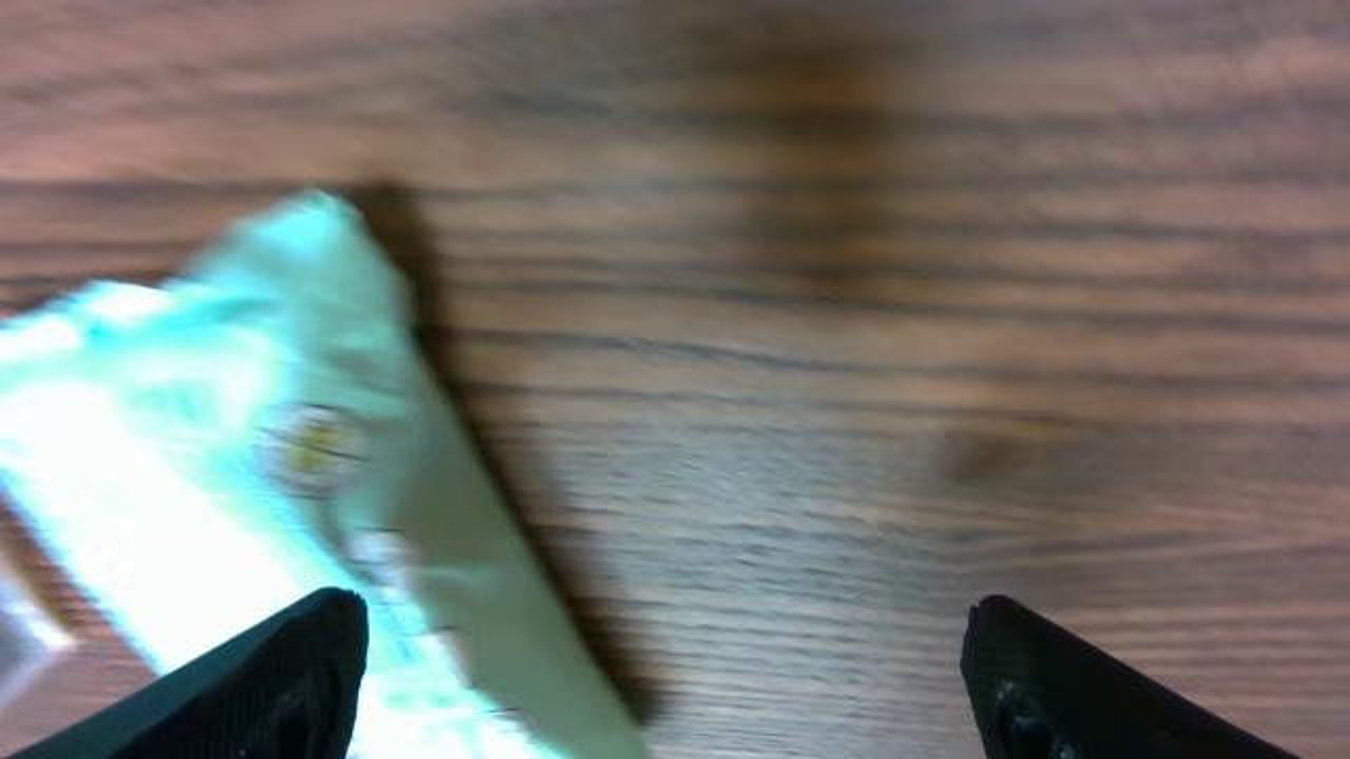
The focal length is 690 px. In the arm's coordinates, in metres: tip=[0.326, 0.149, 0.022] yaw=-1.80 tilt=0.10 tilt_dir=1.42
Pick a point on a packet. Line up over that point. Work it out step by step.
Packet: at (241, 466)
Spot straight below the gripper: (684, 508)
Gap right in the image ≈ -0.067 m
Gap up in the image ≈ 0.015 m
Image right, in the arm's axes = (cos(yaw), sin(yaw)) = (cos(-1.80), sin(-1.80)) = (-0.227, -0.974)
Image up, in the arm's axes = (-sin(yaw), cos(yaw)) = (0.974, -0.227)
Move = gap right × image right + gap up × image up = -0.067 × (-0.227, -0.974) + 0.015 × (0.974, -0.227) = (0.030, 0.062) m
New position = tip + move = (0.326, 0.149) + (0.030, 0.062) = (0.356, 0.211) m
Distance to move = √(0.030² + 0.062²) = 0.069 m
Already lined up (within 0.02 m)? 0.069 ≥ 0.02, so no
